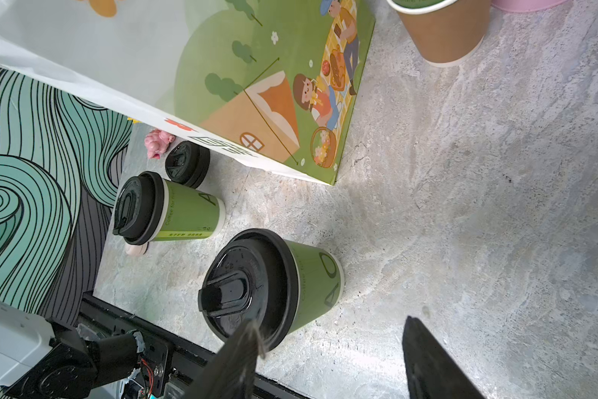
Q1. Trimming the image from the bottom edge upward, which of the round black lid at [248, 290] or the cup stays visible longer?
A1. the cup

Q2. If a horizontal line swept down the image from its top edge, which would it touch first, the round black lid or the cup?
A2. the cup

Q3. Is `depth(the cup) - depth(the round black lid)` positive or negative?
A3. positive

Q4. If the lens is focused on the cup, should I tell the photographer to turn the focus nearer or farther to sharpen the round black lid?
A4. nearer

